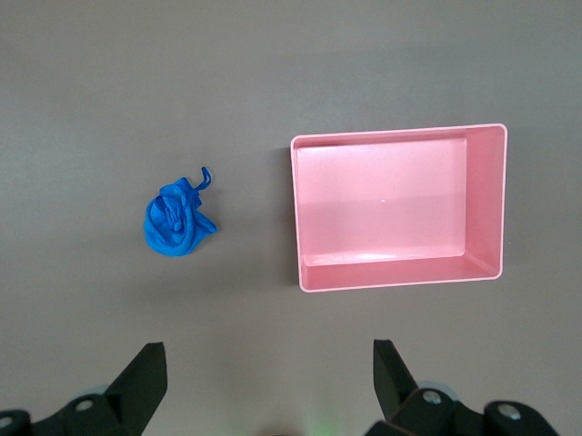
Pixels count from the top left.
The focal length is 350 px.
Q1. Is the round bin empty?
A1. The bin is empty, but it is rectangular, not round.

Q2. For the log: distance between the pink bin at (396,207) and the blue trash at (176,222)?
A2. ~37.8 cm

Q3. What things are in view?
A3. A crumpled blue item, a pink bin and black gripper fingers.

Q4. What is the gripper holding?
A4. The gripper isn't holding or touching anything.

